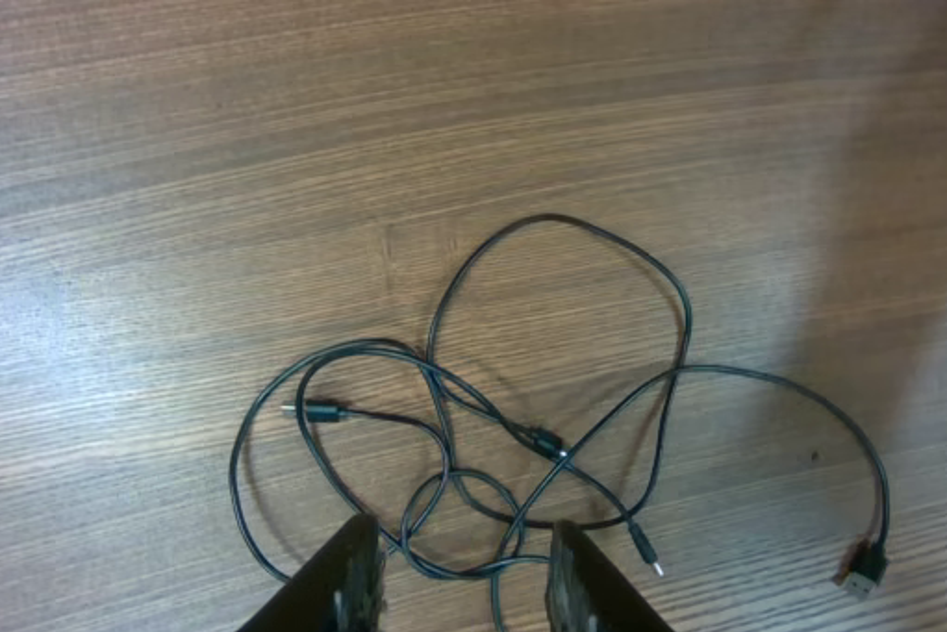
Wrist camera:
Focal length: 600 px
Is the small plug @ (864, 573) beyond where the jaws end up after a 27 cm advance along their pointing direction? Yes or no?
no
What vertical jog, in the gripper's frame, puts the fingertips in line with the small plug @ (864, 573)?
Shift 21.0 cm down.
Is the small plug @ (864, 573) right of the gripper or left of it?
Pretty sure it's right.
